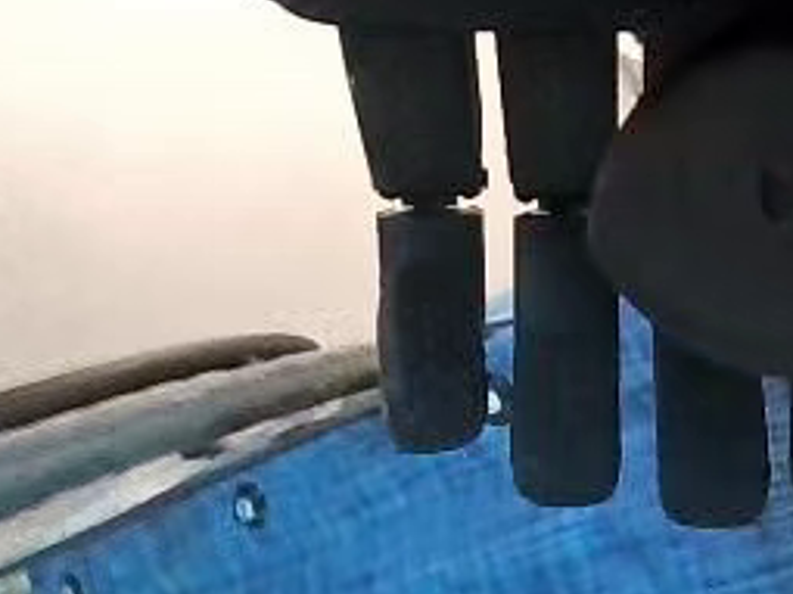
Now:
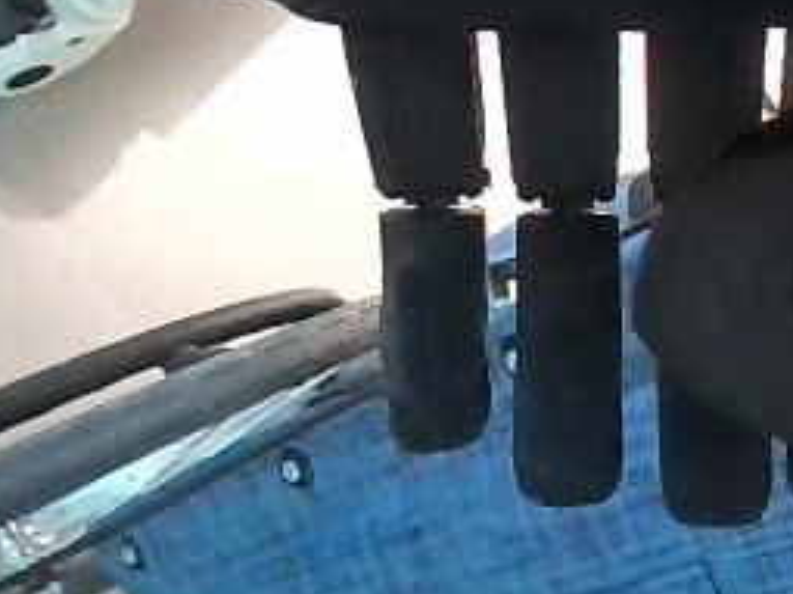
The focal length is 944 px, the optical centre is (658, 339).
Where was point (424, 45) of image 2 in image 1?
on the gripper
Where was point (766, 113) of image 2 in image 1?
moved
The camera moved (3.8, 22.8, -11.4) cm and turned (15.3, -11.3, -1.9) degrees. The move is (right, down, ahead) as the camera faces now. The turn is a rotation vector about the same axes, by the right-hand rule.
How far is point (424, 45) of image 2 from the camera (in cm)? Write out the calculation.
Same point in image 1: it moves with the camera, so can't triangulate
Depth by eye ≈ 9.8 cm
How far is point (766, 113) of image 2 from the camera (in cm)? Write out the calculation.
Same point in image 1: it moved, so can't triangulate
Depth by eye ≈ 8.4 cm
